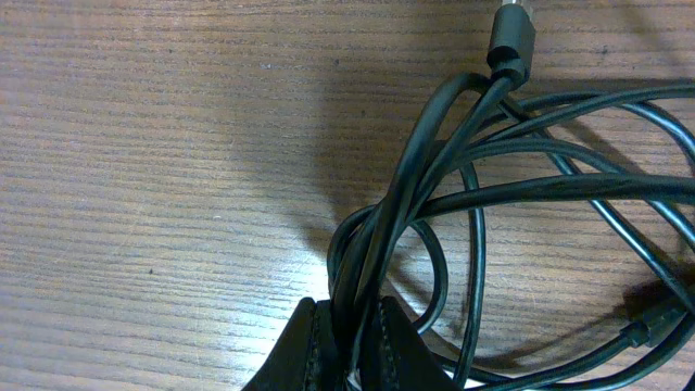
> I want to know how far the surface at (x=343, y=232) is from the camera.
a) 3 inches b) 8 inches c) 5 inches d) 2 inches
c)
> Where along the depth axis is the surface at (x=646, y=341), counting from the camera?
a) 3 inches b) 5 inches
b)
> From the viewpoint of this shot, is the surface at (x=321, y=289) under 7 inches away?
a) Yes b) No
a)
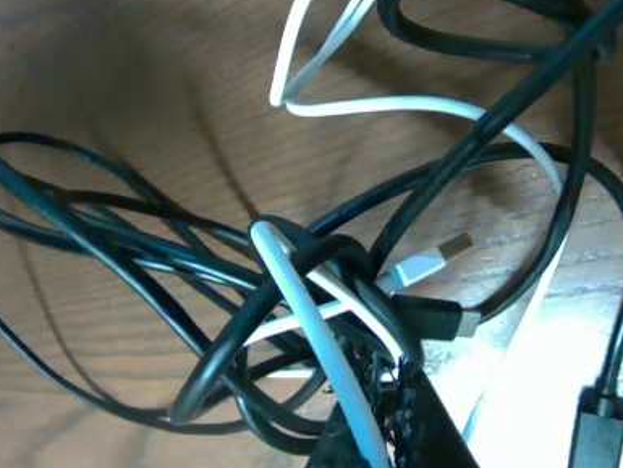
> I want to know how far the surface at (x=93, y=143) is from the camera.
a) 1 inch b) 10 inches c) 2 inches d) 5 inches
b)
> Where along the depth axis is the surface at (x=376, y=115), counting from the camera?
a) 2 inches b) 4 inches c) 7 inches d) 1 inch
c)
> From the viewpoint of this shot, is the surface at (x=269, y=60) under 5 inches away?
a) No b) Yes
a)
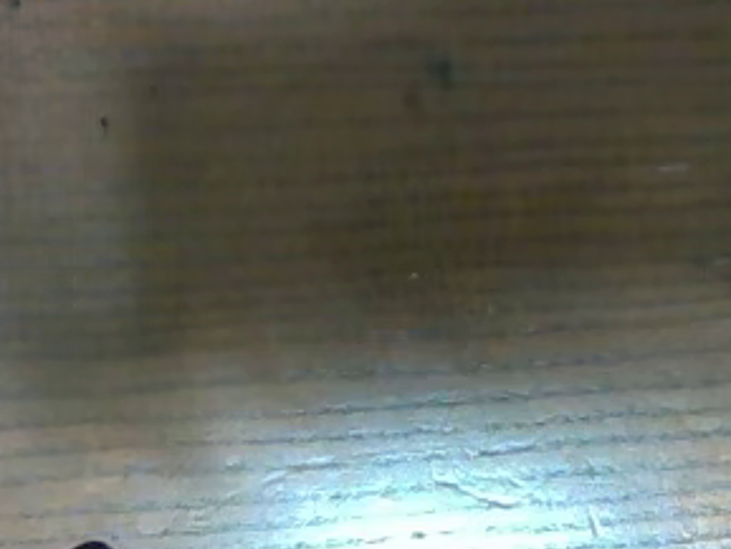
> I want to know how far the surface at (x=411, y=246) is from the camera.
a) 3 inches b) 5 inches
b)
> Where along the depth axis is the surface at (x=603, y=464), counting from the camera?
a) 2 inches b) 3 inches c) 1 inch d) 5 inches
d)
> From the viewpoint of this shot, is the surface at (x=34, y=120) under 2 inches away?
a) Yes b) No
b)
